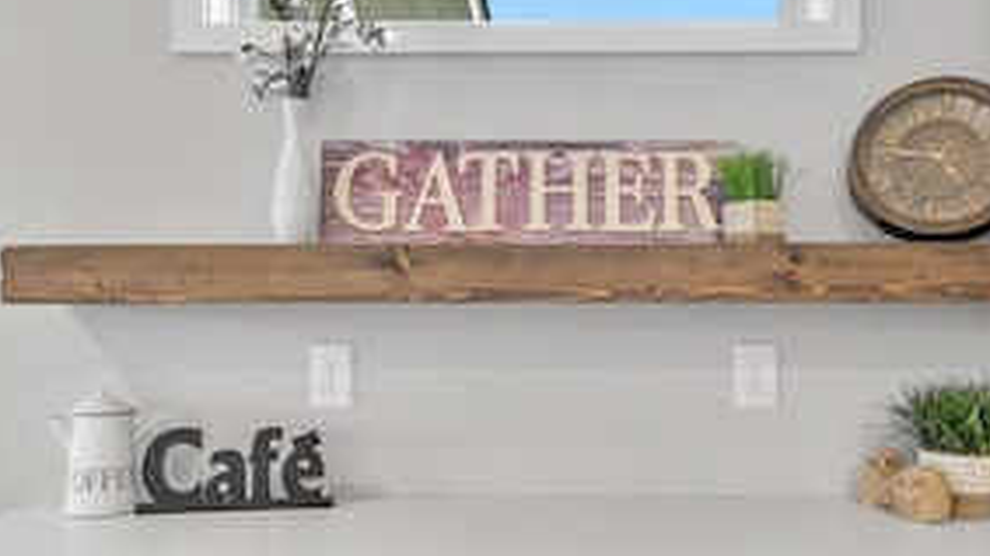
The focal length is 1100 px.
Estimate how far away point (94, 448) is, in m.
1.838
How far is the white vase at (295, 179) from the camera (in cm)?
192.4
